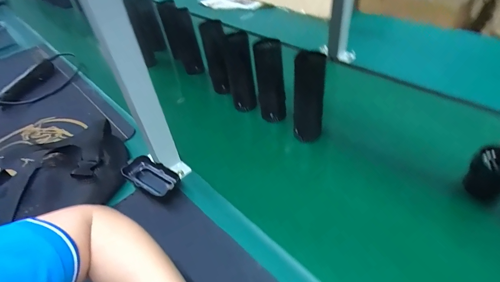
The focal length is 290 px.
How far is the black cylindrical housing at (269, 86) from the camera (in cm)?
59.5
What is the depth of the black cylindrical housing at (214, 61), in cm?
69.1
